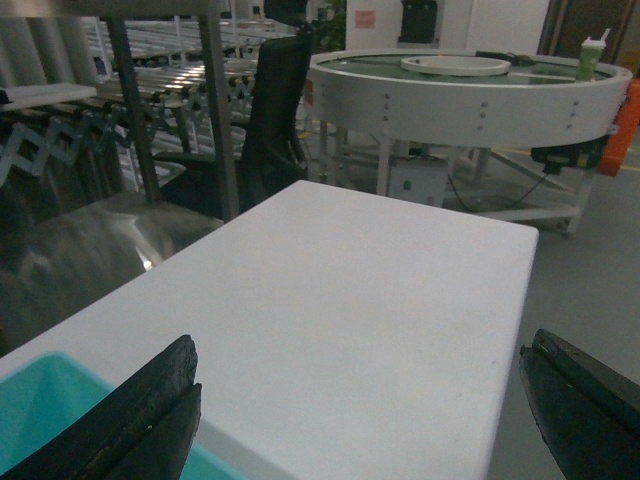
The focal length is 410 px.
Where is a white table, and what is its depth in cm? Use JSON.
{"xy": [360, 280], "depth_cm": 57.5}
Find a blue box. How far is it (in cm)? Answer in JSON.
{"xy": [41, 400], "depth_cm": 30.7}
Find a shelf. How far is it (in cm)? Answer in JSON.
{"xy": [218, 111], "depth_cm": 106.7}
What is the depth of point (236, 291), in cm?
55.0
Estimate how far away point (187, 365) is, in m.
0.097
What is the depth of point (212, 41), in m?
0.991
